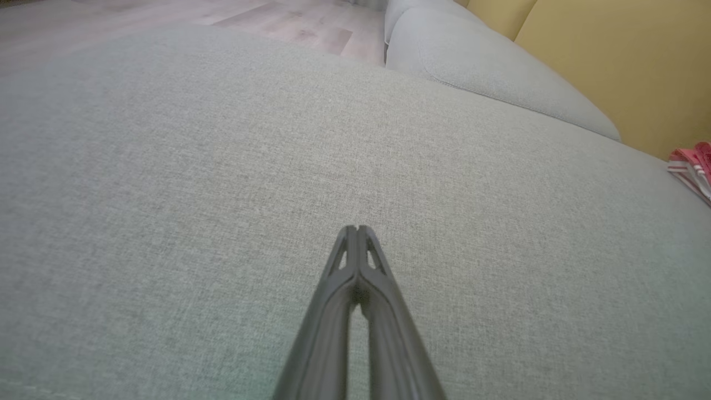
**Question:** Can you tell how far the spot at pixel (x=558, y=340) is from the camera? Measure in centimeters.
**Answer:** 15.1 cm

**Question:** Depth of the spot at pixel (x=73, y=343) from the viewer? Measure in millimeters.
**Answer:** 105 mm

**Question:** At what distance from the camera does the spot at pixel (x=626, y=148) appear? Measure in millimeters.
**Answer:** 398 mm

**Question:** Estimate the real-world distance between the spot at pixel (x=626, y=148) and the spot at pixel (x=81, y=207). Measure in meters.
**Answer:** 0.627 m

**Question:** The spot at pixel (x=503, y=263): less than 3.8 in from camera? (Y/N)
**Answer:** N

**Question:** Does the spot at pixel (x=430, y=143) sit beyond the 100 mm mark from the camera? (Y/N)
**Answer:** Y

